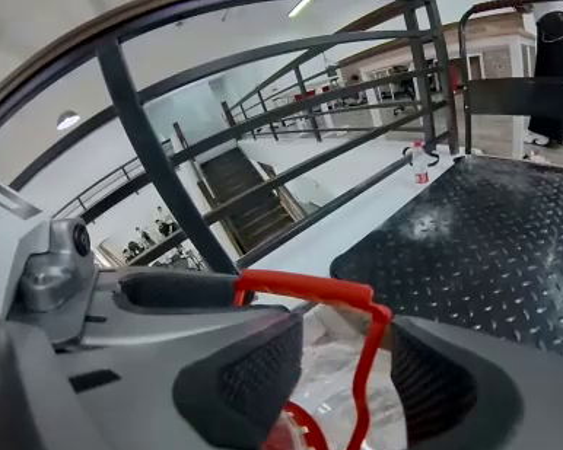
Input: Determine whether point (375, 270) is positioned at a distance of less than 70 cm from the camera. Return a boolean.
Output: true
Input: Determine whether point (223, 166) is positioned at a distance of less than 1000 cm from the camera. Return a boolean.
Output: true
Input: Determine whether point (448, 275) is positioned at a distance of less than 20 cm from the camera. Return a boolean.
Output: false
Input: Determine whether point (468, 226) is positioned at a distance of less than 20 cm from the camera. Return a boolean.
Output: false
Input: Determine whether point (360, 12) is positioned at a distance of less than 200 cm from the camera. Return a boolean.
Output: false
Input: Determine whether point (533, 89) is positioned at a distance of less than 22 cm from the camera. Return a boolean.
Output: false
